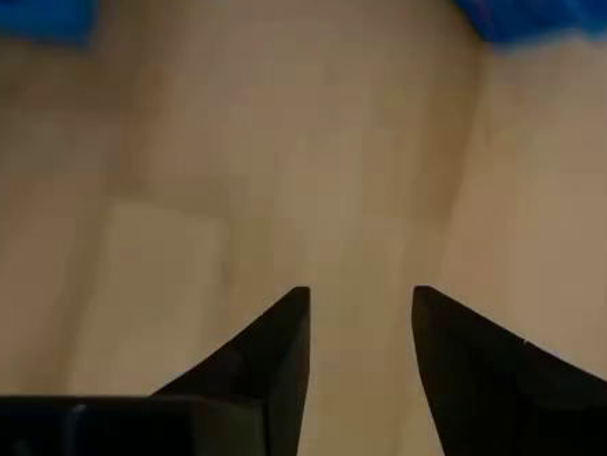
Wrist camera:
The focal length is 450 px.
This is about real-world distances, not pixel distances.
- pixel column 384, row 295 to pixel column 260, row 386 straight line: 13.2 cm
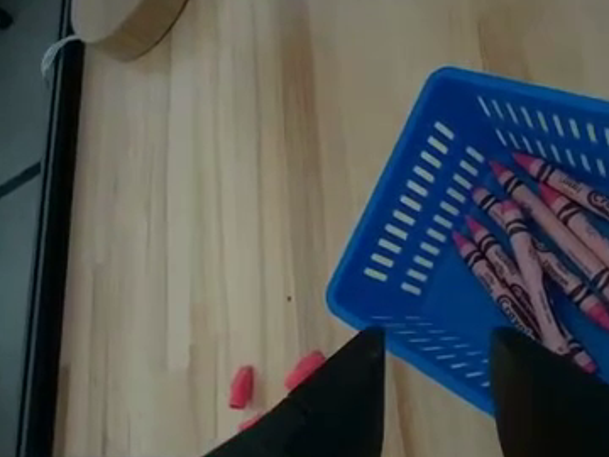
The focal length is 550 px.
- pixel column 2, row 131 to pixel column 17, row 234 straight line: 70.2 cm
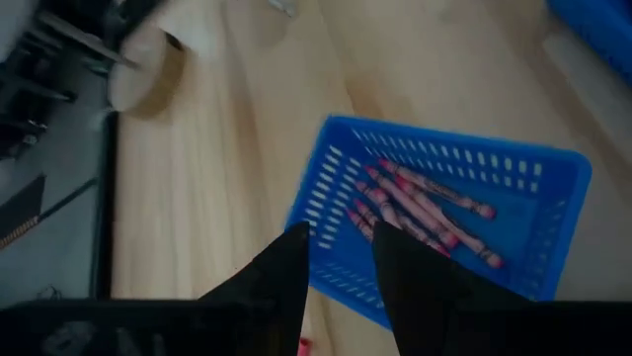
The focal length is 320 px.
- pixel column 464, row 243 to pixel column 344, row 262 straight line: 8.9 cm
